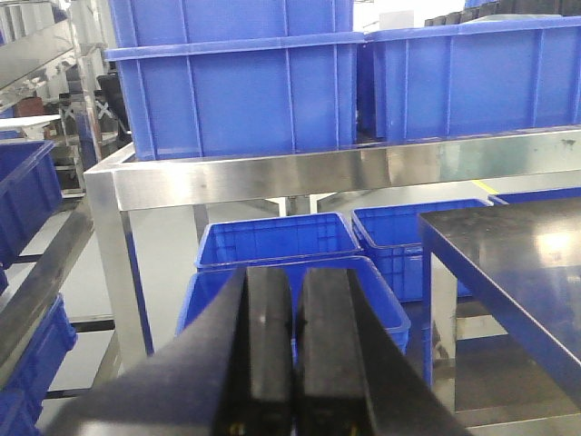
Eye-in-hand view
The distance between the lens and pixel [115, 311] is 25.4 in.
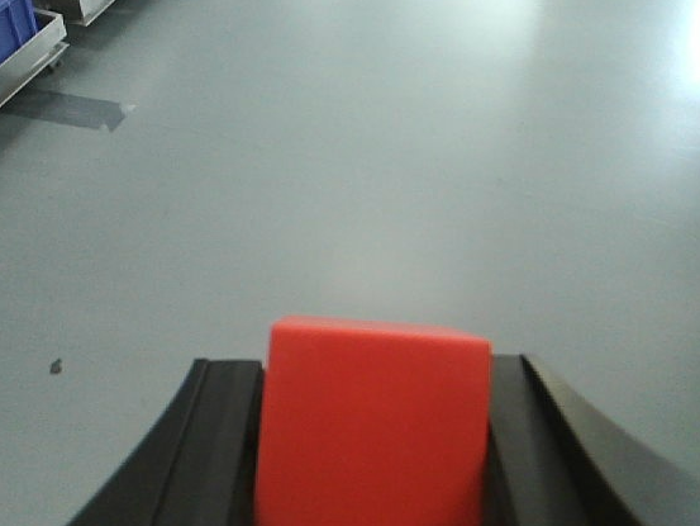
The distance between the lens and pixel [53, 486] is 44.9 in.
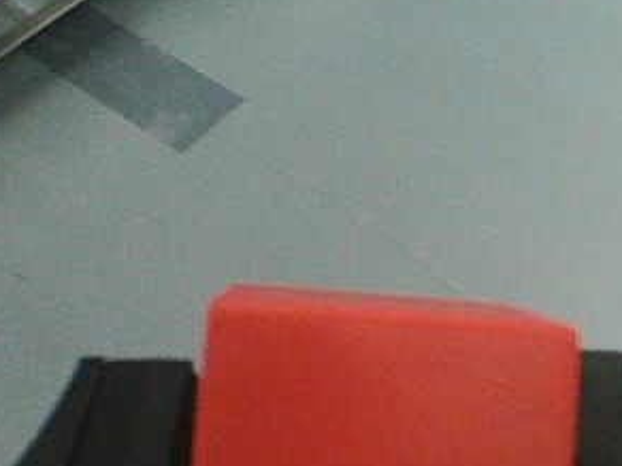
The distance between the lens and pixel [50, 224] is 56.0 in.
